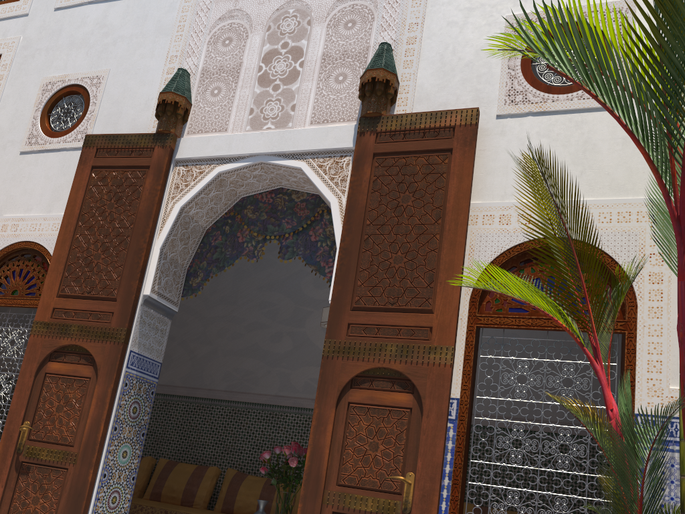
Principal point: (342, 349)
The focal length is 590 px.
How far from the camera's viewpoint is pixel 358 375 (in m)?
2.53

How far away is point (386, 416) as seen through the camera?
243 cm

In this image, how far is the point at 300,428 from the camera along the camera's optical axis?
5.09m

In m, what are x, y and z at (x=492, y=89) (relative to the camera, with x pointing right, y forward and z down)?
(0.70, 2.75, -1.22)

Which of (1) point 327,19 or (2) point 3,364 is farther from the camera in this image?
(2) point 3,364

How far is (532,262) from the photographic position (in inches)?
98.1

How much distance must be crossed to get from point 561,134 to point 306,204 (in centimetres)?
134

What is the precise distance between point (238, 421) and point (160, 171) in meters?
2.67

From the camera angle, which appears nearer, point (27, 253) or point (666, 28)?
point (666, 28)

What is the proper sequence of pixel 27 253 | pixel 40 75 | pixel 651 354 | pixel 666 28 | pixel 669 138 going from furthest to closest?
pixel 40 75, pixel 27 253, pixel 651 354, pixel 669 138, pixel 666 28

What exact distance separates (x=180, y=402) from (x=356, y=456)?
3.50 meters

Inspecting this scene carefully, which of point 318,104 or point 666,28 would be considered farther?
point 318,104

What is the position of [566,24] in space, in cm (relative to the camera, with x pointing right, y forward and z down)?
(53, 139, -77)

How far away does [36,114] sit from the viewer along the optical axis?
147 inches

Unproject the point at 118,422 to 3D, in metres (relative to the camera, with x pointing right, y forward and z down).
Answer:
(-1.13, 2.96, 0.37)

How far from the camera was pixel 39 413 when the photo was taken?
298 centimetres

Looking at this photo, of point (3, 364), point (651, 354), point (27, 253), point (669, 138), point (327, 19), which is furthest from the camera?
point (3, 364)

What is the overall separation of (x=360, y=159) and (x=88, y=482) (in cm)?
201

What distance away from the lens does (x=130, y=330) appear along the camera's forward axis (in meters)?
3.00

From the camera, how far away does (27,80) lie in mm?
3880

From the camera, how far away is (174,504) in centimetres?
494

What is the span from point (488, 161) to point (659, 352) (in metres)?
1.11

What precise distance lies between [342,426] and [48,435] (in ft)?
5.07
